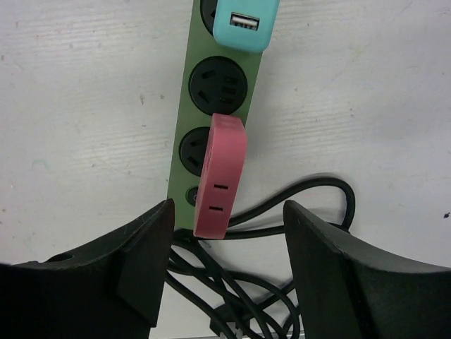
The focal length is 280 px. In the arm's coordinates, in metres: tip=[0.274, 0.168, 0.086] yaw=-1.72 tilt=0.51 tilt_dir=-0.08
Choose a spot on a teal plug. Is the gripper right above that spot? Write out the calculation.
Teal plug: pixel (243, 25)
Going straight down, the gripper lands at: (228, 206)
Gap right in the image ≈ 0.007 m
Gap up in the image ≈ 0.089 m
Image right, in the arm's axes = (cos(yaw), sin(yaw)) = (cos(-1.72), sin(-1.72)) = (-0.149, -0.989)
Image up, in the arm's axes = (-sin(yaw), cos(yaw)) = (0.989, -0.149)
Move = gap right × image right + gap up × image up = 0.007 × (-0.149, -0.989) + 0.089 × (0.989, -0.149) = (0.087, -0.020) m
New position = tip + move = (0.274, 0.168) + (0.087, -0.020) = (0.361, 0.148) m
Length of the move = √(0.087² + (-0.020)²) = 0.089 m
Lined up (within 0.02 m)? 0.089 ≥ 0.02, so no
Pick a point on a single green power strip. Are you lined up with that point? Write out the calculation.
Single green power strip: pixel (184, 120)
Going straight down, the gripper lands at: (228, 206)
Gap right in the image ≈ -0.030 m
Gap up in the image ≈ 0.039 m
Image right, in the arm's axes = (cos(yaw), sin(yaw)) = (cos(-1.72), sin(-1.72)) = (-0.149, -0.989)
Image up, in the arm's axes = (-sin(yaw), cos(yaw)) = (0.989, -0.149)
Move = gap right × image right + gap up × image up = -0.030 × (-0.149, -0.989) + 0.039 × (0.989, -0.149) = (0.043, 0.024) m
New position = tip + move = (0.274, 0.168) + (0.043, 0.024) = (0.317, 0.192) m
Length of the move = √(0.043² + 0.024²) = 0.049 m
Lined up (within 0.02 m)? 0.049 ≥ 0.02, so no
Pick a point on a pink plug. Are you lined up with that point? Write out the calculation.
Pink plug: pixel (220, 176)
Going straight down, the gripper lands at: (228, 206)
Gap right in the image ≈ -0.004 m
Gap up in the image ≈ 0.019 m
Image right, in the arm's axes = (cos(yaw), sin(yaw)) = (cos(-1.72), sin(-1.72)) = (-0.149, -0.989)
Image up, in the arm's axes = (-sin(yaw), cos(yaw)) = (0.989, -0.149)
Move = gap right × image right + gap up × image up = -0.004 × (-0.149, -0.989) + 0.019 × (0.989, -0.149) = (0.019, 0.001) m
New position = tip + move = (0.274, 0.168) + (0.019, 0.001) = (0.293, 0.169) m
Length of the move = √(0.019² + 0.001²) = 0.019 m
Lined up (within 0.02 m)? 0.019 < 0.02, so yes
